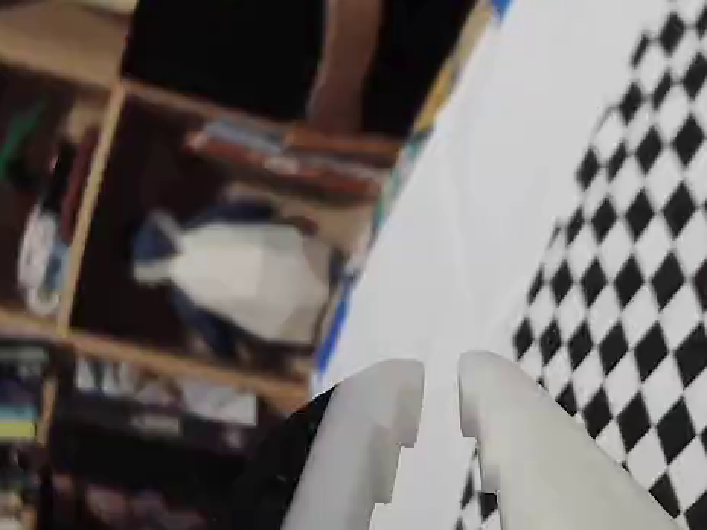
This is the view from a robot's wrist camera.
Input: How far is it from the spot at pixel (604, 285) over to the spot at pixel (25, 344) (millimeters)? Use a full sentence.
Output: Between the spot at pixel (604, 285) and the spot at pixel (25, 344), the distance is 1016 mm.
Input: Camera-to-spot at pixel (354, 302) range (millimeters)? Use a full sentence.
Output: The range from the camera to the spot at pixel (354, 302) is 761 mm.
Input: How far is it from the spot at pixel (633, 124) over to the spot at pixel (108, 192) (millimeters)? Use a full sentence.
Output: Measured in 3D, the distance from the spot at pixel (633, 124) to the spot at pixel (108, 192) is 1192 mm.
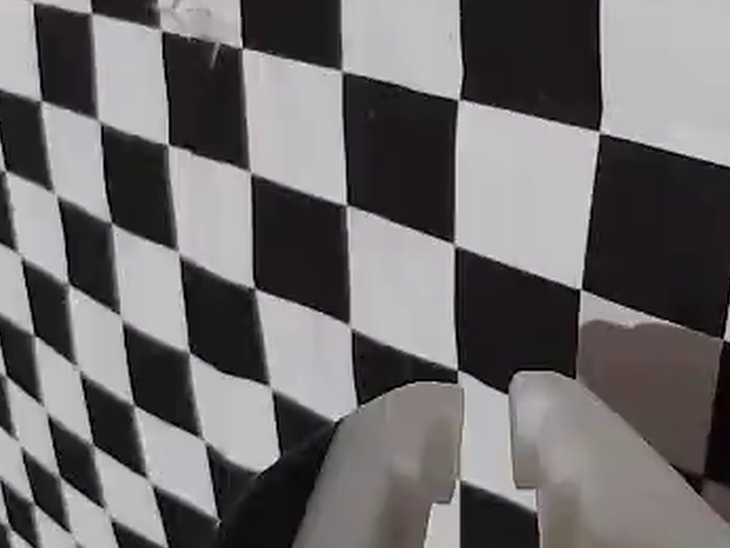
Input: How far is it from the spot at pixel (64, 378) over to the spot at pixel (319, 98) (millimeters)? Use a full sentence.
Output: Between the spot at pixel (64, 378) and the spot at pixel (319, 98), the distance is 117 mm.
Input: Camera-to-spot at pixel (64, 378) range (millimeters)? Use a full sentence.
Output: The range from the camera to the spot at pixel (64, 378) is 250 mm.
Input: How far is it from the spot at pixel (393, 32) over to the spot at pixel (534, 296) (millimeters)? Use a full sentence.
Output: Measured in 3D, the distance from the spot at pixel (393, 32) to the spot at pixel (534, 296) is 39 mm.
